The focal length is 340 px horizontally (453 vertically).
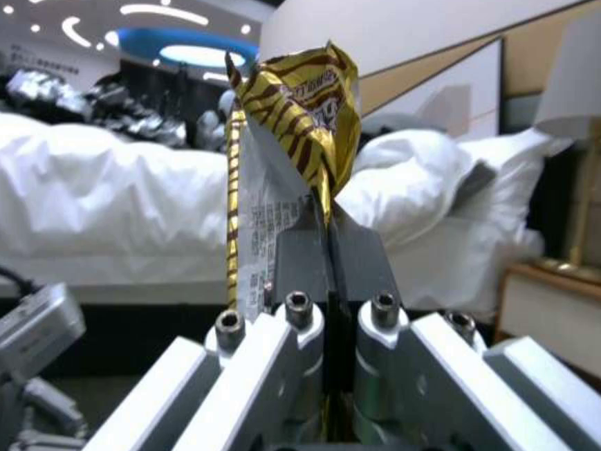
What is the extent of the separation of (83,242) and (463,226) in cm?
95.9

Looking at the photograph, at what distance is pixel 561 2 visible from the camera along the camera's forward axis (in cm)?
119.7

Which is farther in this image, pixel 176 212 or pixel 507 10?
pixel 507 10

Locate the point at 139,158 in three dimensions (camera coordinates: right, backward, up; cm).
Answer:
(-30.5, -62.9, 9.4)

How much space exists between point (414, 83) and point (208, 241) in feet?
4.989

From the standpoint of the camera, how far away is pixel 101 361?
66.0cm

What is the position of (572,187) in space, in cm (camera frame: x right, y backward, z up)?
(89.9, -112.5, 9.6)

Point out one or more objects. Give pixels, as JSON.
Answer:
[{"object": "wrapper", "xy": [296, 132]}]

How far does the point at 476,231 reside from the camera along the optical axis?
3.346 feet

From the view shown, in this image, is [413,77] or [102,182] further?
[413,77]

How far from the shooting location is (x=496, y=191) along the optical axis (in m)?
1.122

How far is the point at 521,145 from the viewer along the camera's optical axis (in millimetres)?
1147

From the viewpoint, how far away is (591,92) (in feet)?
2.872

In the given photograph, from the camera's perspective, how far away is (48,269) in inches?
21.48

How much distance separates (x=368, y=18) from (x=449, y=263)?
1.709 metres

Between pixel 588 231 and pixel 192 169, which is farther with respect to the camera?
pixel 588 231

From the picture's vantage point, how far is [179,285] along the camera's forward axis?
0.648m

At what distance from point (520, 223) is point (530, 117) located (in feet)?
1.215
